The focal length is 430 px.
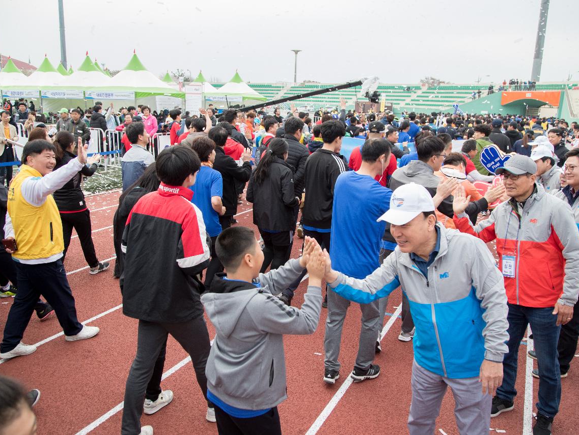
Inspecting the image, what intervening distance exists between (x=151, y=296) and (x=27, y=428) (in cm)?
177

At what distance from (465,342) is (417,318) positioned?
28cm

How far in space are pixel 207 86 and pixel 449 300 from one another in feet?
68.9

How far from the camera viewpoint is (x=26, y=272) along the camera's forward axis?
4.01 meters

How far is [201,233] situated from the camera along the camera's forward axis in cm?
279

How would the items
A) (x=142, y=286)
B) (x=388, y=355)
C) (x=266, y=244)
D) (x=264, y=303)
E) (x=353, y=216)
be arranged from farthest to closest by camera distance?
(x=266, y=244) > (x=388, y=355) > (x=353, y=216) > (x=142, y=286) > (x=264, y=303)

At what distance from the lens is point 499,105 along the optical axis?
39542 millimetres

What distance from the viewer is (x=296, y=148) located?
579cm

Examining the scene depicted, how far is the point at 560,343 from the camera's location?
3961 mm

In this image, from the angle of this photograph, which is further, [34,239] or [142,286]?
[34,239]

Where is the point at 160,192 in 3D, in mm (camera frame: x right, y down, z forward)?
(-864, -170, 2883)

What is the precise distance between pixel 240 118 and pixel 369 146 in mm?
10890

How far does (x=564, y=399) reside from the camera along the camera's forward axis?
3693 millimetres

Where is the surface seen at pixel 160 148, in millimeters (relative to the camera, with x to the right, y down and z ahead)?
(-3981, -2126, 13329)

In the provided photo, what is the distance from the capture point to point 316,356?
4.31m

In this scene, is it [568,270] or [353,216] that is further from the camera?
[353,216]

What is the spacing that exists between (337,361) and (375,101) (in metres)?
6.94

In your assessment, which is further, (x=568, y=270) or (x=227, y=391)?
(x=568, y=270)

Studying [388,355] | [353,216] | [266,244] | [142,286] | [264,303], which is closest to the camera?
[264,303]

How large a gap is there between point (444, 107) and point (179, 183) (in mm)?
45684

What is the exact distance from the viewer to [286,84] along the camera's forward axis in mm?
55794

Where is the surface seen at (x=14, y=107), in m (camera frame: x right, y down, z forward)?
(-15.50, -6.18, 24.46)

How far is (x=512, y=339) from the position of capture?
3268mm
